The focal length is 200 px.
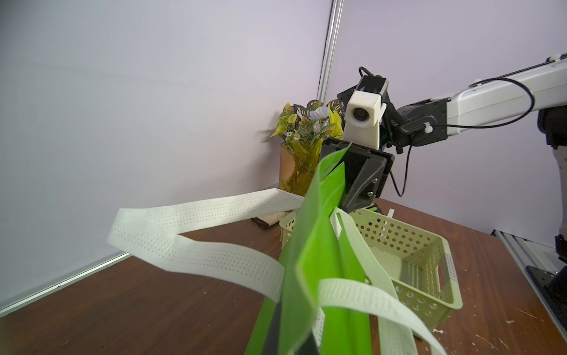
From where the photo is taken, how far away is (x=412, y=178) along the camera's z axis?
0.800 meters

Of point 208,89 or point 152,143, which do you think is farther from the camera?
point 208,89

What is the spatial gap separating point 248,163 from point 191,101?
0.819ft

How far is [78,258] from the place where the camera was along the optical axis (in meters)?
0.341

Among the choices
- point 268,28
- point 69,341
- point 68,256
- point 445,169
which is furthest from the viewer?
point 445,169

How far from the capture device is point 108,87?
0.318 metres

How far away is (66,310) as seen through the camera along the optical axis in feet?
0.918

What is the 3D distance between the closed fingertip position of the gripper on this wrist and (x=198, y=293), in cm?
28.9

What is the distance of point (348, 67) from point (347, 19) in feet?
0.509

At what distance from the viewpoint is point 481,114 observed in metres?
0.296

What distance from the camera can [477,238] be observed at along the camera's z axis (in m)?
0.618

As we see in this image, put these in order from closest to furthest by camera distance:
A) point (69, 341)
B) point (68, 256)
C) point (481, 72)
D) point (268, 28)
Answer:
point (69, 341) < point (68, 256) < point (268, 28) < point (481, 72)

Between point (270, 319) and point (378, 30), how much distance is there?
3.106ft

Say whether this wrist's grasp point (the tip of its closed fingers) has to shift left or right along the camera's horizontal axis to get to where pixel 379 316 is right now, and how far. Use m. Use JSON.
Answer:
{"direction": "right", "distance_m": 0.042}

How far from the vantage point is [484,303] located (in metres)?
0.395

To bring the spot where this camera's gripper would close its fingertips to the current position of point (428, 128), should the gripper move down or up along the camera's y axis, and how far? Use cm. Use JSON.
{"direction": "up", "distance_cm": 13.8}

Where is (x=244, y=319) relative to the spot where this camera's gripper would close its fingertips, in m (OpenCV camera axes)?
(-0.060, 0.128, 0.202)

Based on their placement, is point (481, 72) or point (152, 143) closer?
point (152, 143)

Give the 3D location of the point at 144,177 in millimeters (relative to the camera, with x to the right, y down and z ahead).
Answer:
(-281, -25, 401)

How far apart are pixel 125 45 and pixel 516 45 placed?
956mm

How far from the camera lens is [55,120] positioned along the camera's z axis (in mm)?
283

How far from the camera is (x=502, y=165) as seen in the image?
0.648 metres

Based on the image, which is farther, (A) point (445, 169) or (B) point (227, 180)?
(A) point (445, 169)

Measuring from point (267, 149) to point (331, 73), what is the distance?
0.455 m

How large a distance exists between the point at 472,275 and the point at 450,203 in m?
0.367

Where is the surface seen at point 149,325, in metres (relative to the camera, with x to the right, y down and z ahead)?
(-0.186, 0.173, 0.274)

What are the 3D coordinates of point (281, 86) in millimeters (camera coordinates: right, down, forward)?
(-8, -330, 675)
